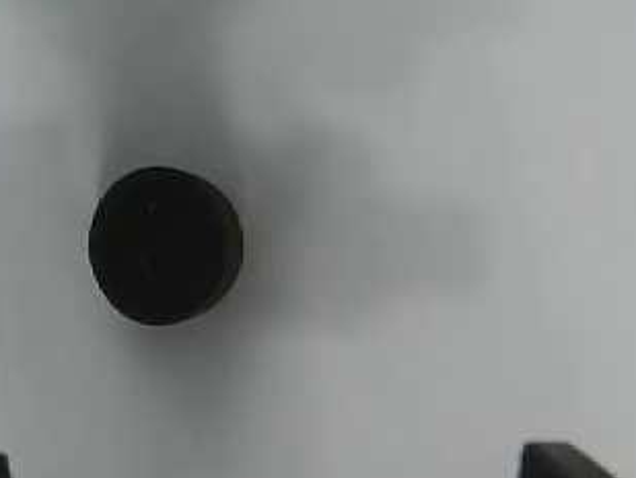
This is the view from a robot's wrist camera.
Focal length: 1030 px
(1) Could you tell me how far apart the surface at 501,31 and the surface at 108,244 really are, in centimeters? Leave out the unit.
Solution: 14.0
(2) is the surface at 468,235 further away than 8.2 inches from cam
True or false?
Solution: True
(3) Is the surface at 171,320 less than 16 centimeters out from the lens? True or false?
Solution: False
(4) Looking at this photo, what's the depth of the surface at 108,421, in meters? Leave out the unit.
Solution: 0.360
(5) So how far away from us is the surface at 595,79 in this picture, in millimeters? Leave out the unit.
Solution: 312
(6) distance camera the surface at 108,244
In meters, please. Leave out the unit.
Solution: 0.332
